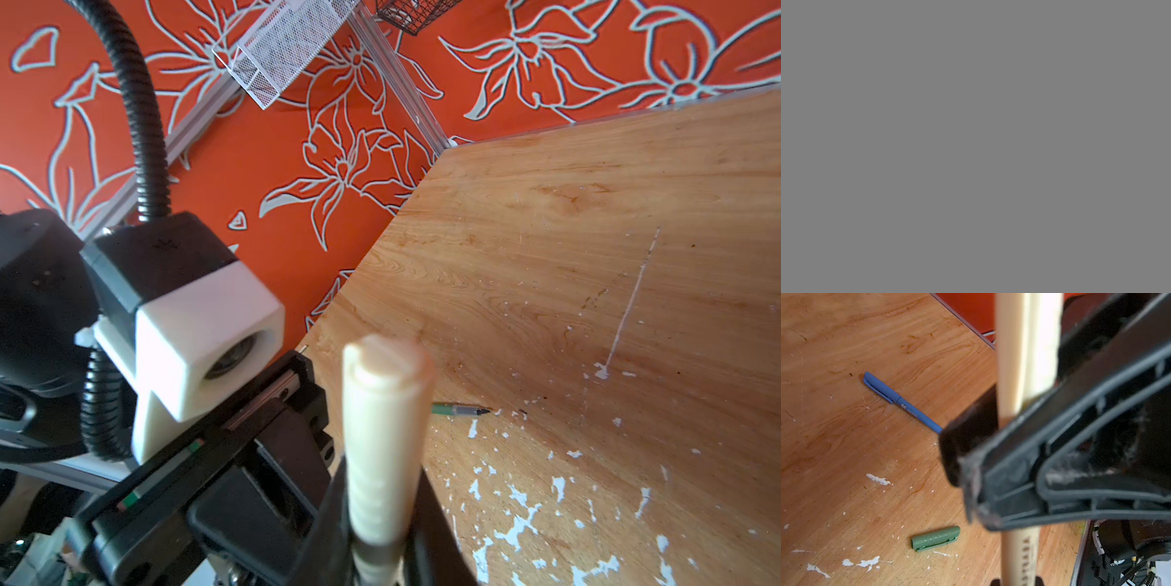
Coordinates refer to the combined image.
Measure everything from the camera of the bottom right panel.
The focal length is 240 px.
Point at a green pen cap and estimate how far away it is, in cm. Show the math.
Pixel: (935, 538)
Edges: (911, 544), (960, 531)
Size in the image = sqrt((960 - 911)^2 + (544 - 531)^2) = 51 px
Physical size ≈ 5.7 cm
Distance = focal length * physical size / size in the image = 240 * 5.7 / 51 = 26.8 cm
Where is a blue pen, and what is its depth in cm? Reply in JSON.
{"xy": [901, 402], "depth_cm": 35.6}
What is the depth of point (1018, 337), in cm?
4.7
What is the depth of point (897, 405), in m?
0.362
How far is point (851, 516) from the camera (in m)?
0.266
